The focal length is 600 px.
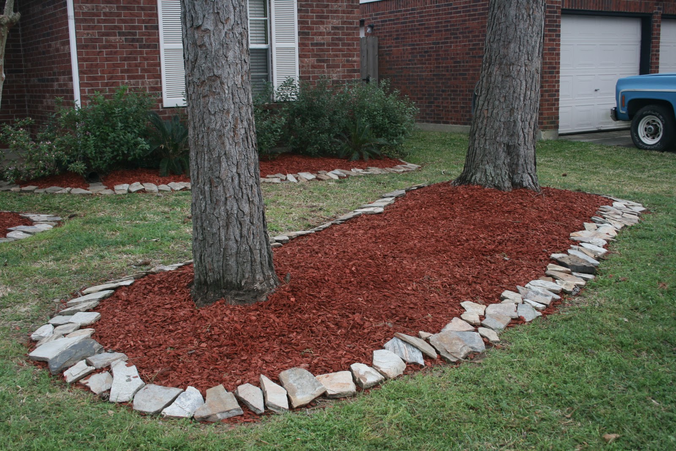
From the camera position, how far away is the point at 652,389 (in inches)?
116

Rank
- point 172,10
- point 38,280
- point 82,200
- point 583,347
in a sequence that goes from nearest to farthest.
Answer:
1. point 583,347
2. point 38,280
3. point 82,200
4. point 172,10

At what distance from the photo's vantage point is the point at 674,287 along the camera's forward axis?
422 cm

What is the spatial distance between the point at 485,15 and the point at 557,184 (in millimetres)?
6664

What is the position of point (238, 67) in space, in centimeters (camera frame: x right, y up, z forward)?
(-60, 95, 360)

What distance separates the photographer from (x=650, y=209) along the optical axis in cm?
664

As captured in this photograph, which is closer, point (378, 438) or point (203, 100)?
point (378, 438)

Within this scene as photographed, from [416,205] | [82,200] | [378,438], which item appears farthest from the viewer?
[82,200]

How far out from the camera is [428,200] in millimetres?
6242

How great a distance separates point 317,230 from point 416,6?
10.7 meters

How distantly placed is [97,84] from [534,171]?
637 centimetres

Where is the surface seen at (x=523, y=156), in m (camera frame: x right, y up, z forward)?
(1.93, 0.72, 6.22)

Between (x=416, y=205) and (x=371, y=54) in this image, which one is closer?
(x=416, y=205)

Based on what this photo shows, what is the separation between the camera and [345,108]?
998 centimetres

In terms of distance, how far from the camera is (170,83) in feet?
30.8

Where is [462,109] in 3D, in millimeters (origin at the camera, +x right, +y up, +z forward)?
(2934, 2740, 14094)

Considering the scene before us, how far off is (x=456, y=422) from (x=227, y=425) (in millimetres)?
1057

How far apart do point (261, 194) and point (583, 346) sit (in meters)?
2.13

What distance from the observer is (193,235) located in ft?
12.6

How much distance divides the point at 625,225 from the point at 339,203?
307cm

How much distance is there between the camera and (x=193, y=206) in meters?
3.75

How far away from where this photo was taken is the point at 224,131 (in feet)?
11.8
